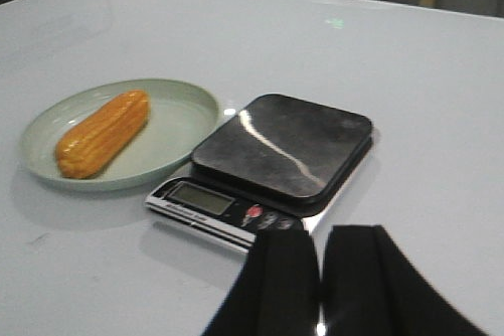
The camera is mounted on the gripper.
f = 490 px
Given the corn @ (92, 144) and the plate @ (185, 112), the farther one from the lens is the plate.
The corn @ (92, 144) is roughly 46 millimetres across.
